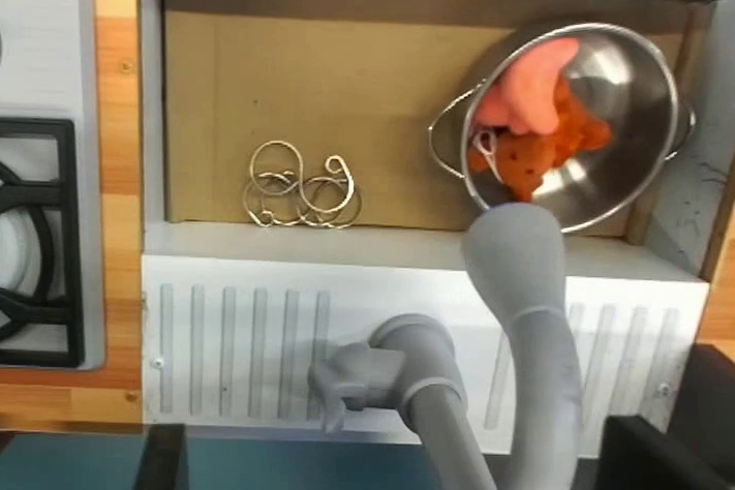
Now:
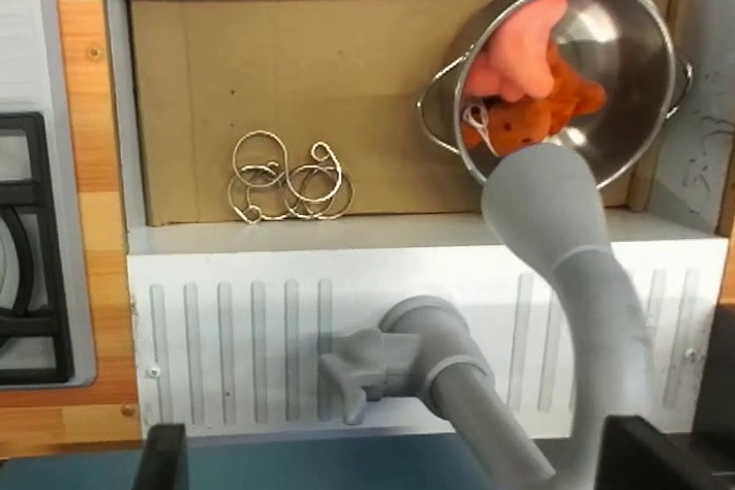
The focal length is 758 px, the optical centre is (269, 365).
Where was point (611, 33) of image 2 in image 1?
[623, 74]
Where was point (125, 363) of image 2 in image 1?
[132, 352]
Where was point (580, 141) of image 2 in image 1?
[579, 176]
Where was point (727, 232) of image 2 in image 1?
[709, 276]
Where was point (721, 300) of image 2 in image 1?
[697, 340]
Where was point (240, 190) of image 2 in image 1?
[255, 195]
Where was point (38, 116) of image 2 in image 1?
[69, 123]
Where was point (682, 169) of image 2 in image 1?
[677, 209]
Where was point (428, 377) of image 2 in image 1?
[406, 395]
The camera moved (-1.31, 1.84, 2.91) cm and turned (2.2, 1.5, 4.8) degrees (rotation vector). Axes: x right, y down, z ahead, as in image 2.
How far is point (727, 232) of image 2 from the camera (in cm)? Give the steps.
Same point in image 1: (709, 276)
Lens distortion: small
Corrected for the turn = (709, 276) rotated by (-2.2, -1.5, -4.8) degrees = (673, 271)
Parallax in x = 673 - 727 = -54 px
Pixels from centre = 673 - 269 = 404 px
Depth = (focal length · move right - pixels from centre · move ahead) / parallax = (758 · (-1.31) - 404 · 2.91) / (-54) = (-992.98 - 1175.64) / (-54) = -2168.62 / (-54) = 40.2 cm
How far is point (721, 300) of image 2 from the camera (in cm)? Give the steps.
Same point in image 1: (697, 340)
Lens distortion: small
Corrected for the turn = (697, 340) rotated by (-2.2, -1.5, -4.8) degrees = (668, 335)
Parallax in x = 668 - 721 = -53 px
Pixels from centre = 668 - 269 = 399 px
Depth = (focal length · move right - pixels from centre · move ahead) / parallax = (758 · (-1.31) - 399 · 2.91) / (-53) = (-992.98 - 1161.09) / (-53) = -2154.07 / (-53) = 40.6 cm
